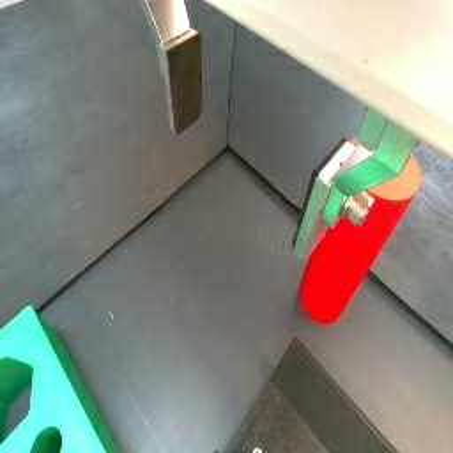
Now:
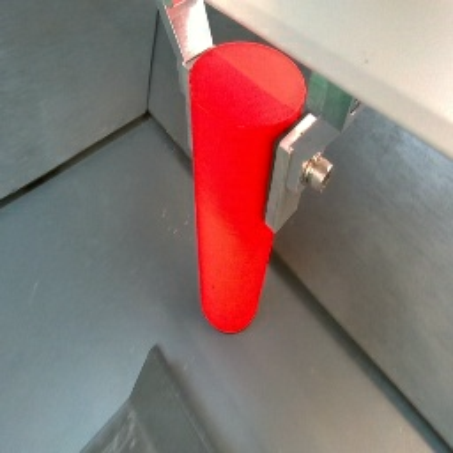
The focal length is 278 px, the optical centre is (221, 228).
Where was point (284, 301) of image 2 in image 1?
[367, 298]
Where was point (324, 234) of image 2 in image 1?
[399, 244]
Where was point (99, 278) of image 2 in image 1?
[221, 290]
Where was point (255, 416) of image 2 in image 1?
[362, 385]
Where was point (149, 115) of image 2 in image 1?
[228, 149]
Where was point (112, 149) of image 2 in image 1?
[203, 181]
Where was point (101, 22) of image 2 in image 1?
hidden
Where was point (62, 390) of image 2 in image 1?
[215, 377]
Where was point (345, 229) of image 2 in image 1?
[417, 239]
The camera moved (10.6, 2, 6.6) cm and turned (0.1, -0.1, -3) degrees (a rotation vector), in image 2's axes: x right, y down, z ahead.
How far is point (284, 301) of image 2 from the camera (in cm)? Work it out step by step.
Same point in image 1: (367, 298)
Lens distortion: small, but non-square pixels can throw off triangulation
Depth by eye: about 24.1 cm
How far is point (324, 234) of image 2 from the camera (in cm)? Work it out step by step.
Same point in image 1: (399, 244)
Lens distortion: small
With the camera's turn undone = (399, 244) rotated by (-0.1, 0.1, 3) degrees = (399, 254)
Shift in x = 399 - 324 = 75 px
Pixels from centre = 399 - 221 = 178 px
Depth = (focal length * move right - pixels from centre * move ahead) / shift = (278 * 10.6 - 178 * 6.6) / 75 = (2946.8 - 1174.8) / 75 = 1772 / 75 = 23.6 cm
